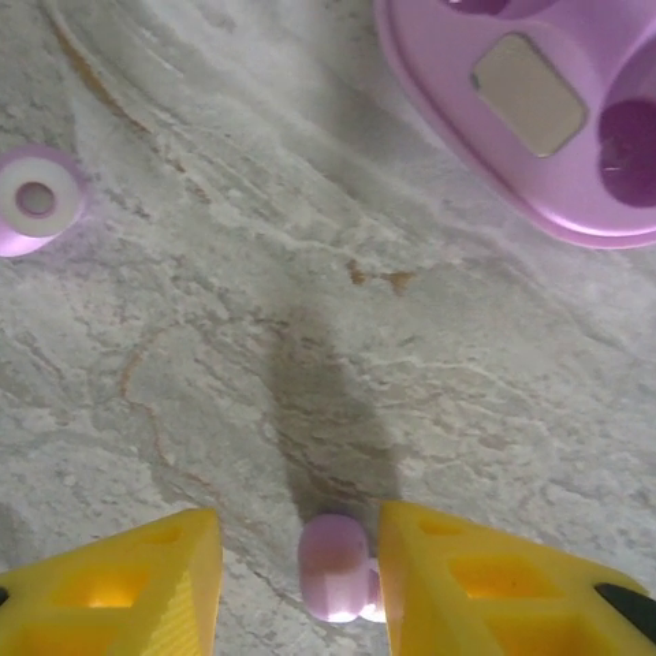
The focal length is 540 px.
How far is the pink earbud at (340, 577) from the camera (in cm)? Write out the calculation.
Physical span ≈ 2.0 cm
Opposite edges: (336, 515), (343, 622)
Span in the image = √((343 − 336)² + (622 − 515)²) = 107 px
Distance = focal length × physical span ÷ span in the image = 540 × 2.0 ÷ 107 = 10.1 cm
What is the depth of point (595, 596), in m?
0.06
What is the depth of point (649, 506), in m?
0.10
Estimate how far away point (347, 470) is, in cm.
10.9
